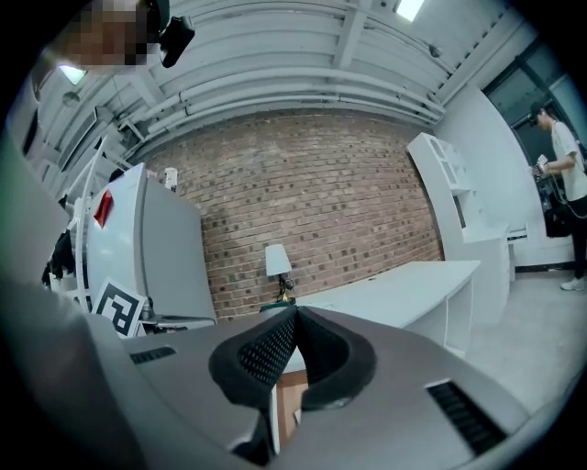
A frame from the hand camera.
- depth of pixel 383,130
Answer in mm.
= 1347
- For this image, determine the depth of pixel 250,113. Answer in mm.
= 1221
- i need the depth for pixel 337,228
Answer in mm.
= 1082
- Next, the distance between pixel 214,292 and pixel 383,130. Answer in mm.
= 2532
